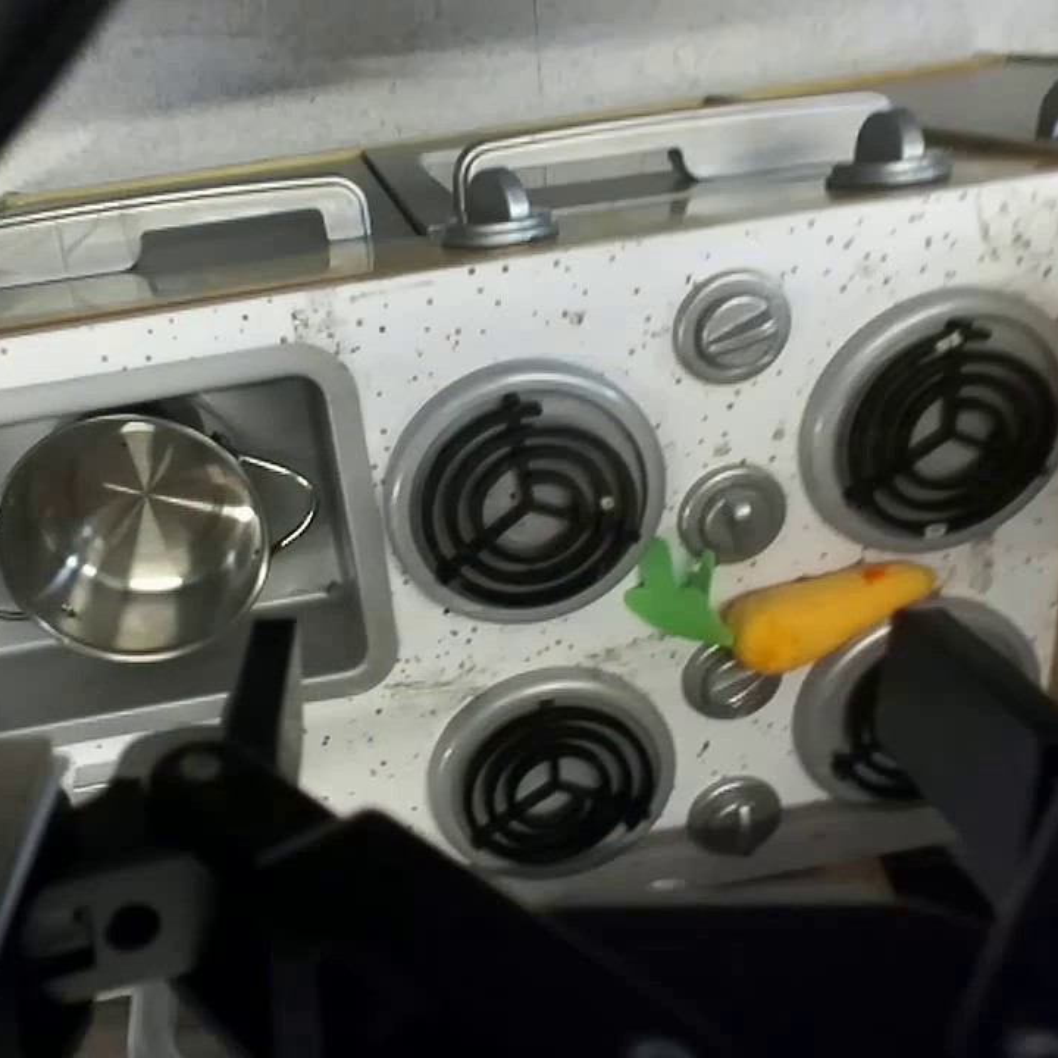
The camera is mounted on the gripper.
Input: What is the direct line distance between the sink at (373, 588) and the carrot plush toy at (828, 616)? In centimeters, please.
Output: 23
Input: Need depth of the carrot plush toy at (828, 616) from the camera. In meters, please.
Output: 0.55
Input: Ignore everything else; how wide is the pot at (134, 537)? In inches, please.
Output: 5
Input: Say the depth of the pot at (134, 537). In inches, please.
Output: 21
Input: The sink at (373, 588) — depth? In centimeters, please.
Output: 54
